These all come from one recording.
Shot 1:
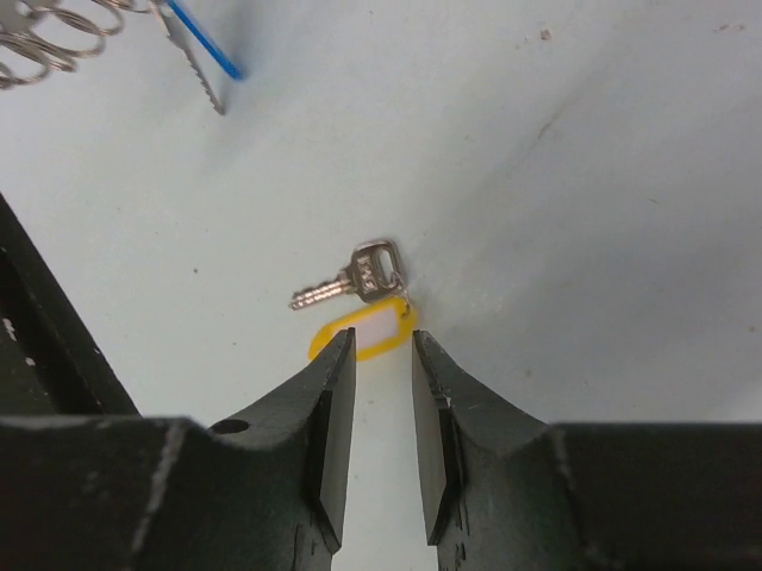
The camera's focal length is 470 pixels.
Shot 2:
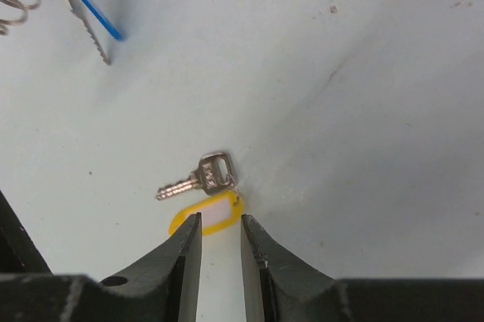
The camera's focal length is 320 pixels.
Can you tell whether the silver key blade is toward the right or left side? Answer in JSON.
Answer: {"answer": "left"}
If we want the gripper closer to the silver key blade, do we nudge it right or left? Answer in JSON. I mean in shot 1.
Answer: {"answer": "left"}
